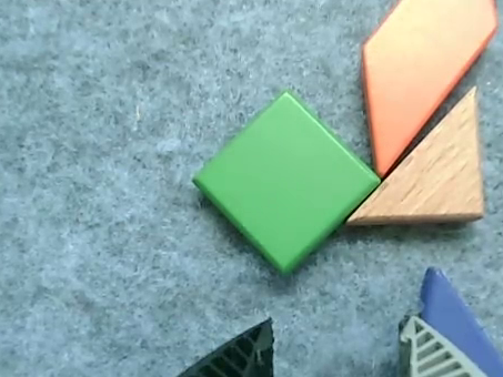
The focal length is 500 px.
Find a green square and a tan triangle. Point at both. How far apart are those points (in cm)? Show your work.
Green square: at (285, 181), depth ≈ 12.8 cm
Tan triangle: at (435, 186), depth ≈ 12.7 cm
Offset across the image ≈ 3.8 cm
Depth offset = 12.8 - 12.7 = 0.1 cm
Distance = √(offset across the image² + depth offset²) = √(3.8² + 0.1²) = 3.8 cm
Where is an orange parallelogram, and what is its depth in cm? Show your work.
Location: (433, 37)
Edge pixels: (372, 35), (446, 93)
Size in pixels = √((446 - 372)² + (93 - 35)²) = 94 px
Real size ≈ 2.5 cm
Depth = focal length × real size / size in pixels = 500 × 2.5 / 94 = 13.3 cm
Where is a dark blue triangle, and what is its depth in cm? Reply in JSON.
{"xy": [445, 312], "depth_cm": 12.4}
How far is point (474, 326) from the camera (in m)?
0.123
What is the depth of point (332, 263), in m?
0.135
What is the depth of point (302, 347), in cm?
13.4
